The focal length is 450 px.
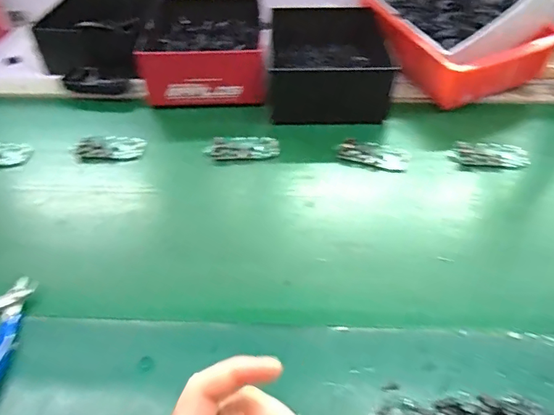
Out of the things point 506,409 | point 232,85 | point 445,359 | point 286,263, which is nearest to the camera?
point 506,409

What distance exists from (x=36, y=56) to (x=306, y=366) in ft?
2.498

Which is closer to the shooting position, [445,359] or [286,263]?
[445,359]

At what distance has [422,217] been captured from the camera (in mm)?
570

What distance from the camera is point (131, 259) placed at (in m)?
0.535

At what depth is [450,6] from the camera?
2.281 feet

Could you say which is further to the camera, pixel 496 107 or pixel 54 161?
pixel 496 107

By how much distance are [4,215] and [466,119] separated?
0.718 metres

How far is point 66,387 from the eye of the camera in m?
0.411

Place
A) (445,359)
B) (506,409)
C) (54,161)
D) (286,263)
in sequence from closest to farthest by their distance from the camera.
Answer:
(506,409) → (445,359) → (286,263) → (54,161)

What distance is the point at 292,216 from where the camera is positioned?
1.879ft

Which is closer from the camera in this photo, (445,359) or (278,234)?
(445,359)

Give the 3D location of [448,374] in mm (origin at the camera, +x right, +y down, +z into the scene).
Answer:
(154, 150, 412)

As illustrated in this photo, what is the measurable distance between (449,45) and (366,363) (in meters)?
0.482

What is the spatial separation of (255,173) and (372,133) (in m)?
0.198

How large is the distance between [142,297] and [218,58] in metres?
0.366

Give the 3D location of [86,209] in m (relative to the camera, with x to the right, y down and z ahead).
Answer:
(-0.243, 0.001, 0.568)

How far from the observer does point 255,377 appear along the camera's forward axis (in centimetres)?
23.4

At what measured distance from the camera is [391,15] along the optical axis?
71.8cm

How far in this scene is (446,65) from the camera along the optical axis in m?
0.653

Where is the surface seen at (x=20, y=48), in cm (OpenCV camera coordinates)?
(-49.5, -30.8, 84.3)

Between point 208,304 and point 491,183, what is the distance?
1.329 feet

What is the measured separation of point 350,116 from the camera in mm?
718
